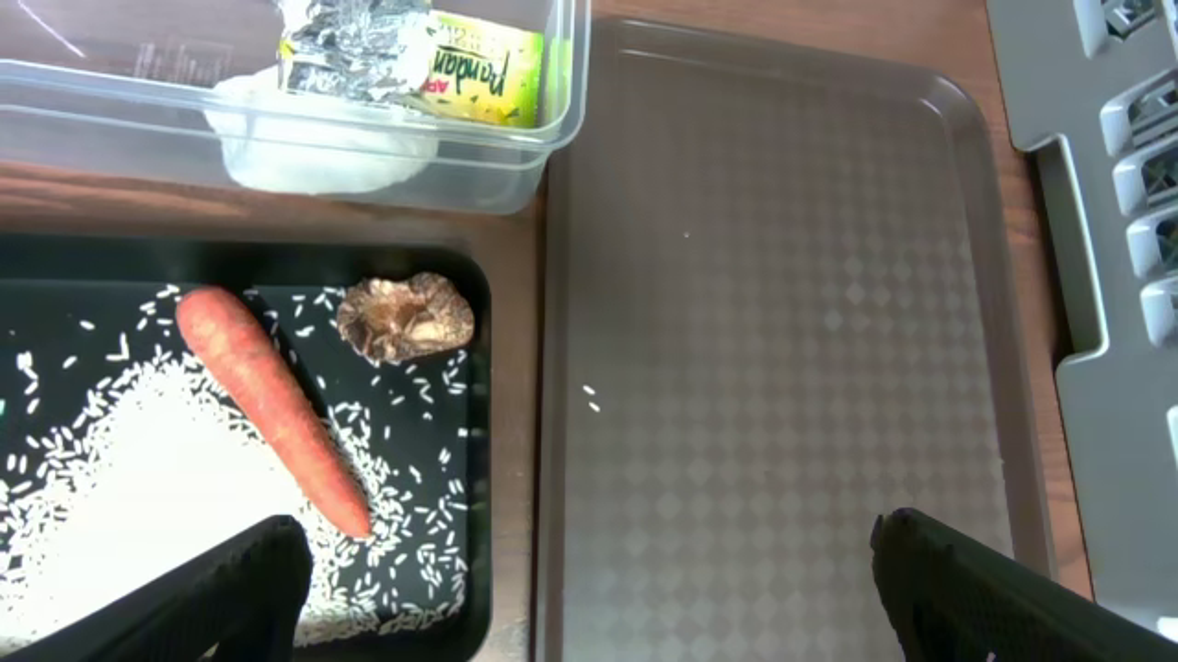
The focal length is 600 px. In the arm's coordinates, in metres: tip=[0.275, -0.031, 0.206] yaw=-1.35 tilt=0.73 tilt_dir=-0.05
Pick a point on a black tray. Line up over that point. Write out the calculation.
Black tray: at (92, 302)
Going straight down, the gripper lands at: (493, 500)
Gap right in the picture ≈ -0.191 m
Gap up in the picture ≈ 0.089 m
Picture right, in the arm's axes = (cos(yaw), sin(yaw)) = (cos(-1.35), sin(-1.35)) = (0.219, -0.976)
Picture up, in the arm's axes = (-sin(yaw), cos(yaw)) = (0.976, 0.219)
Move = gap right · picture right + gap up · picture up = -0.191 · (0.219, -0.976) + 0.089 · (0.976, 0.219) = (0.045, 0.206) m
New position = tip + move = (0.275, -0.031) + (0.045, 0.206) = (0.320, 0.175) m
Length of the move = √(0.045² + 0.206²) = 0.211 m
Lined up before moving (within 0.02 m)? 0.211 ≥ 0.02, so no
